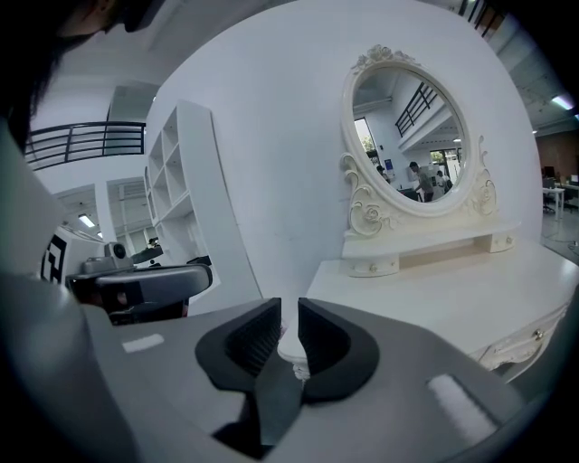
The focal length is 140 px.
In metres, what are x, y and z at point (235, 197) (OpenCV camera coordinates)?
(-0.328, -0.199, 0.778)

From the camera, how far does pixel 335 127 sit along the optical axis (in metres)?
0.460

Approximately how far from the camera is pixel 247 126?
24.43 inches

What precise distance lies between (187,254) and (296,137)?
1.259 m

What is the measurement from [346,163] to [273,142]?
1.215 ft

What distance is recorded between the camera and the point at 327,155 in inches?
20.02

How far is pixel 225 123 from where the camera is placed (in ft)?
2.206

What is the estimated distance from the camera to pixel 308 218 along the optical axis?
62.0 cm

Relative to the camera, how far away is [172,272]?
0.082 m

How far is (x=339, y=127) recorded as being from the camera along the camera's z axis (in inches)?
17.78

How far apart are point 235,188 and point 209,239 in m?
0.331

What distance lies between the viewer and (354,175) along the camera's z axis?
44.1 cm

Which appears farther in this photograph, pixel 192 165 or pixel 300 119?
pixel 192 165

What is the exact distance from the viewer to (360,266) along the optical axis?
15.57 inches

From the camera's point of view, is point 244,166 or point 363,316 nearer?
point 363,316

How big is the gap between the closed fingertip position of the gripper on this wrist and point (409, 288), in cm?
38.7

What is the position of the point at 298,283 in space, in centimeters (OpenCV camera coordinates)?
(4.6, 30.1, 74.3)

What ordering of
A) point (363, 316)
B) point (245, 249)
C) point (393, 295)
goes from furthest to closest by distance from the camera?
1. point (245, 249)
2. point (393, 295)
3. point (363, 316)

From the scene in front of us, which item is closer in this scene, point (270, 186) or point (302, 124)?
point (302, 124)

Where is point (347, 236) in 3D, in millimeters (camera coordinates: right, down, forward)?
(225, 23, 507)

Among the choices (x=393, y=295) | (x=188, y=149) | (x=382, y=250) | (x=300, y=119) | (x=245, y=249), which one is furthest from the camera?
(x=245, y=249)

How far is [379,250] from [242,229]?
0.724 m

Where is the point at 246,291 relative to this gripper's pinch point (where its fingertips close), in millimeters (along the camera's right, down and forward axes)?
(-270, 337, 697)

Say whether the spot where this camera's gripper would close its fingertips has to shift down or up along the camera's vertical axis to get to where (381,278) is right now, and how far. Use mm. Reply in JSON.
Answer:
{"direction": "down", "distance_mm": 97}

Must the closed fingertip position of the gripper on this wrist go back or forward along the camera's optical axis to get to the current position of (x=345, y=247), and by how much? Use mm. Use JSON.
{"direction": "forward", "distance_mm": 359}

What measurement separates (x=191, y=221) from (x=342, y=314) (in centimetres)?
131.5

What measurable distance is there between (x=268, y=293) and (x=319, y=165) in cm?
82.9
